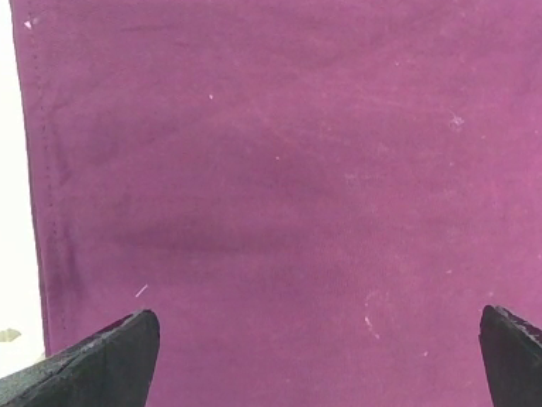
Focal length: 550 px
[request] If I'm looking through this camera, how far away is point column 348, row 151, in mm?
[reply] Maybe 226 mm.
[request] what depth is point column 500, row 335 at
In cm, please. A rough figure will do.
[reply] It's roughly 12 cm from the lens.
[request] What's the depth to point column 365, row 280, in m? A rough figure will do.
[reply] About 0.24 m from the camera.
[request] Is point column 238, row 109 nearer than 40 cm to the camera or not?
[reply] Yes
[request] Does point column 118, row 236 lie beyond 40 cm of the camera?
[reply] No
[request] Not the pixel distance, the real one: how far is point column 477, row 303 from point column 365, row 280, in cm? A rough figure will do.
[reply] The distance is about 6 cm.
